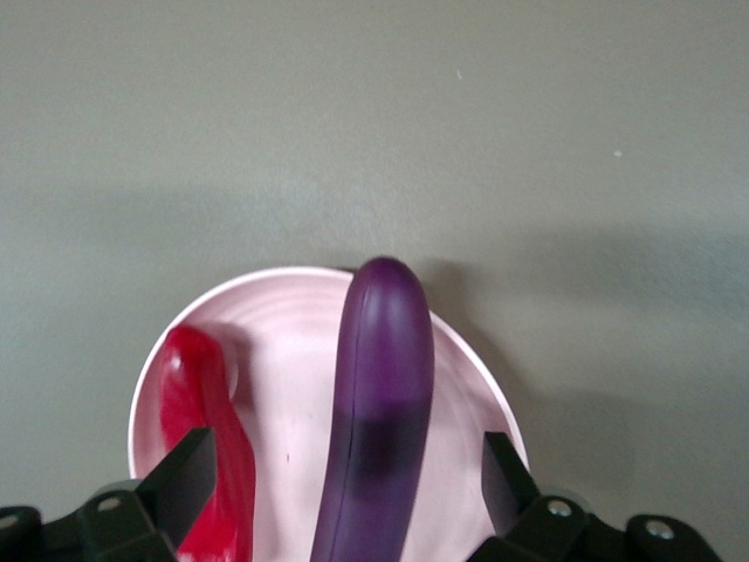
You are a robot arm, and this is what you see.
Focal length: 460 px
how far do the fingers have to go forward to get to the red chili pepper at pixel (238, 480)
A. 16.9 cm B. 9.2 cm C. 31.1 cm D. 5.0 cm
D

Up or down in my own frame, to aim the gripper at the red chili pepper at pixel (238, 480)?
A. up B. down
B

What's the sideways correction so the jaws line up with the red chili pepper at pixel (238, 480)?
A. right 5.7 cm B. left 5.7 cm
B

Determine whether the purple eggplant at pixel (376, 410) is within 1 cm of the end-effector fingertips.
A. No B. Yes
A

